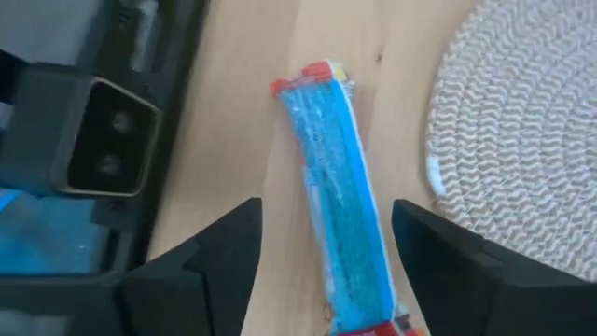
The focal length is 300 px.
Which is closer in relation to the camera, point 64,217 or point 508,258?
point 508,258

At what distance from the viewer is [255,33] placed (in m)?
0.154

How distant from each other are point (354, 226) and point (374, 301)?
1.21 inches

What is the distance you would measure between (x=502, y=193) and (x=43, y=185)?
0.572ft

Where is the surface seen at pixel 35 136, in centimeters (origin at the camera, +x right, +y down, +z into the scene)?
(-8.4, -1.0, 9.6)

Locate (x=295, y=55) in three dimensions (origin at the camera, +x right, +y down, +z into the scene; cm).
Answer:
(-0.1, -5.6, 15.1)

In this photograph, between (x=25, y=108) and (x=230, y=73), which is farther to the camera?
(x=230, y=73)

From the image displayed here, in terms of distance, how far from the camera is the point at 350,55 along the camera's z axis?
14.9 cm

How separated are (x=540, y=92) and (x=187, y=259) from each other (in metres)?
0.160

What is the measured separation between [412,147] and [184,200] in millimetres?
112

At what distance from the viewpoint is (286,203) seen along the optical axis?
14.4 centimetres

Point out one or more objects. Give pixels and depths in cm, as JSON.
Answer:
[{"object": "bright blue granola bar", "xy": [333, 190], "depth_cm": 12.2}]

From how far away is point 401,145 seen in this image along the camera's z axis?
0.143 metres

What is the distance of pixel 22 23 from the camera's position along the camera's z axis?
0.516 feet

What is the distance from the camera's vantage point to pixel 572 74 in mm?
135

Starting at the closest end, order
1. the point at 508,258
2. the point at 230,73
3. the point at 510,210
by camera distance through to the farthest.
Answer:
the point at 508,258, the point at 510,210, the point at 230,73

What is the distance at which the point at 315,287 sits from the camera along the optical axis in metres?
0.139

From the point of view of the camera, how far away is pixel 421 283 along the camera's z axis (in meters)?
0.085
